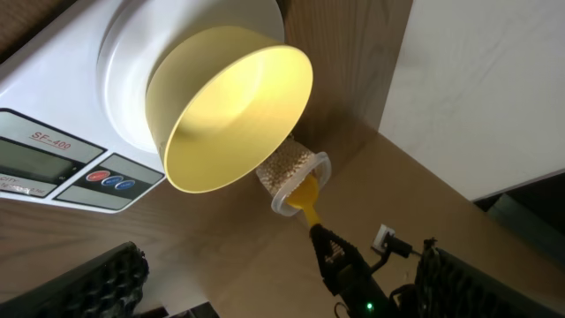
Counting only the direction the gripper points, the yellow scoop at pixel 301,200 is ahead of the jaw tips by 13.2 inches.
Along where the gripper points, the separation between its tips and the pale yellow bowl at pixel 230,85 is 5.8 inches.
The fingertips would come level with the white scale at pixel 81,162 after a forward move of 4.1 inches.
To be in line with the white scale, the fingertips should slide 5.5 inches to the left.
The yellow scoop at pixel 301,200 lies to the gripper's right.
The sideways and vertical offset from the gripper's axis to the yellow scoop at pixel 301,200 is 1.1 inches to the right and 8.0 inches down.
